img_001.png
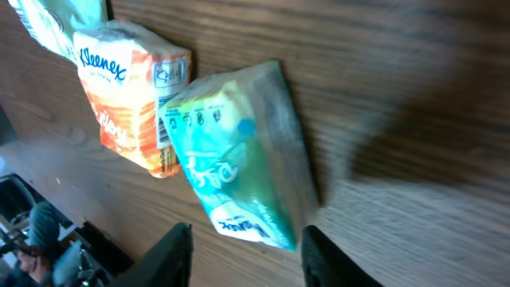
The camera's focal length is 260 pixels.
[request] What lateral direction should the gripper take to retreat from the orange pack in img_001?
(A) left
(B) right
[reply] B
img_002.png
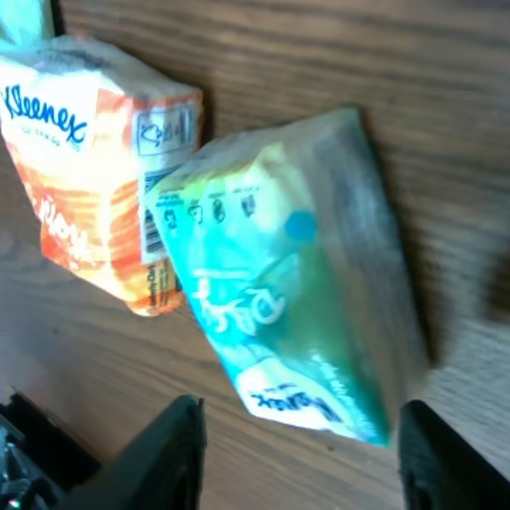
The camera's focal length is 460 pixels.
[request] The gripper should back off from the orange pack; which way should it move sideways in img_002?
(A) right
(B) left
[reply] A
